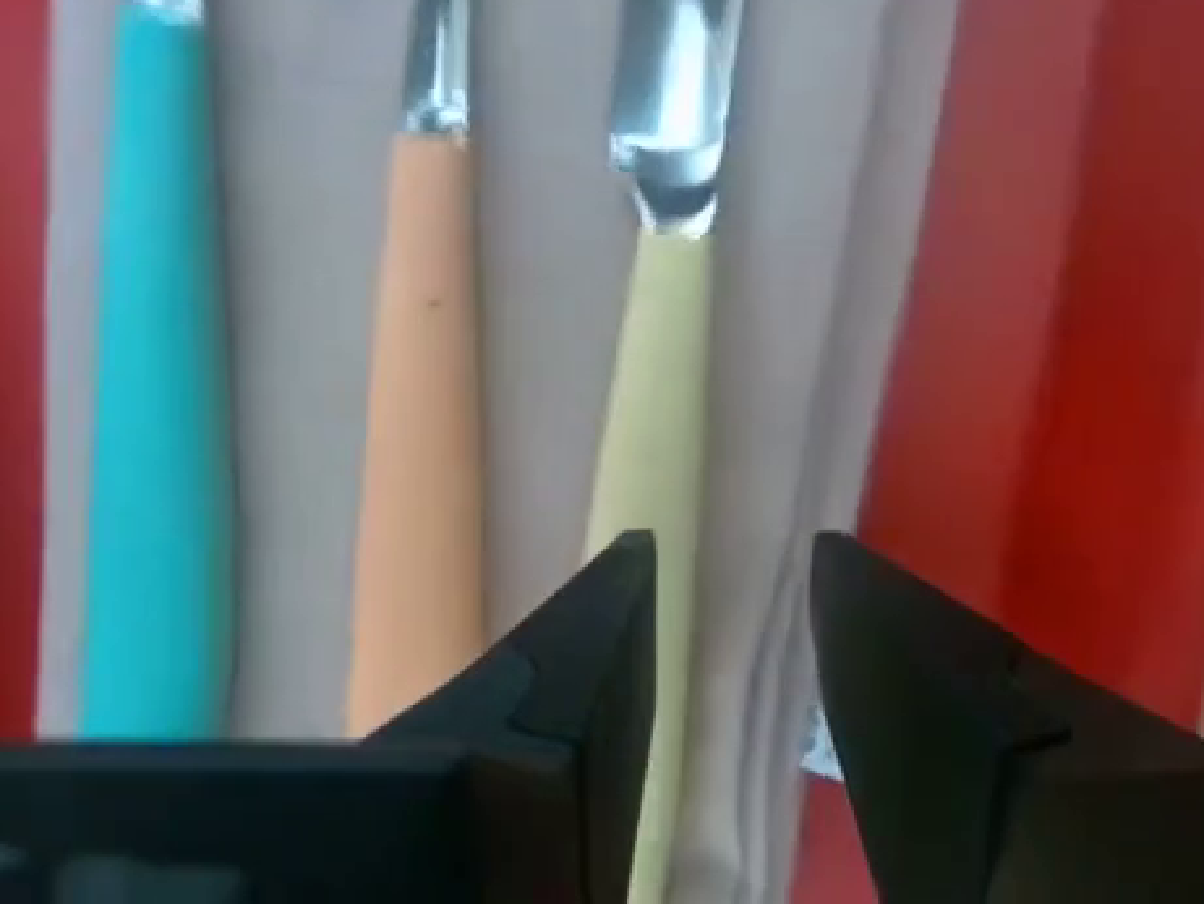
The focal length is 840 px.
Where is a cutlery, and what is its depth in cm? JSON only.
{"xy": [672, 359], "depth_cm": 10.8}
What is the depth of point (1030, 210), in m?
0.10
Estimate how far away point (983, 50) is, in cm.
10.4
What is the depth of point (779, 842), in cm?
11.8
